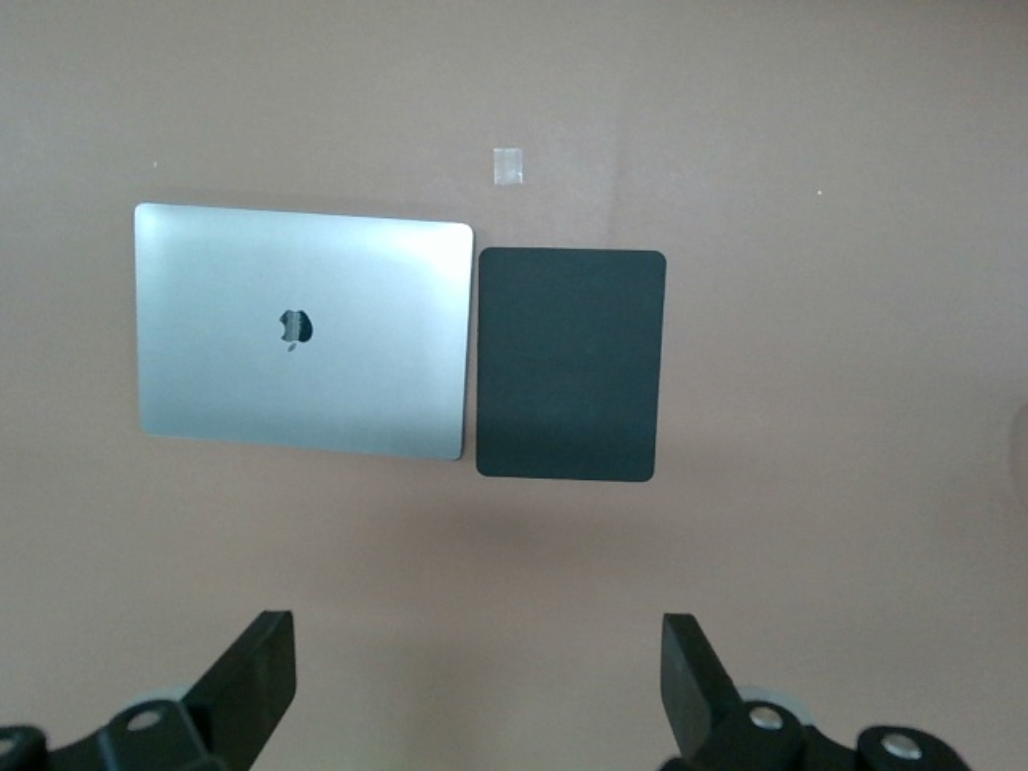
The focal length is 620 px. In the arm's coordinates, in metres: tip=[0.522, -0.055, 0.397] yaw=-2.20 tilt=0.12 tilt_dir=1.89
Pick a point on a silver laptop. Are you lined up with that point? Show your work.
Silver laptop: pixel (305, 330)
Going straight down, the gripper lands at: (538, 379)
Error right in the image ≈ -0.207 m
Error up in the image ≈ 0.048 m
Image right, in the arm's axes = (cos(yaw), sin(yaw)) = (cos(-2.20), sin(-2.20)) = (-0.589, -0.808)
Image up, in the arm's axes = (-sin(yaw), cos(yaw)) = (0.808, -0.589)
Move = error right * image right + error up * image up = -0.207 * (-0.589, -0.808) + 0.048 * (0.808, -0.589) = (0.161, 0.139) m
Goal = tip + move = (0.522, -0.055) + (0.161, 0.139) = (0.683, 0.084) m
Distance to move = sqrt(0.161^2 + 0.139^2) = 0.213 m
Lined up (within 0.02 m)? 0.213 >= 0.02, so no
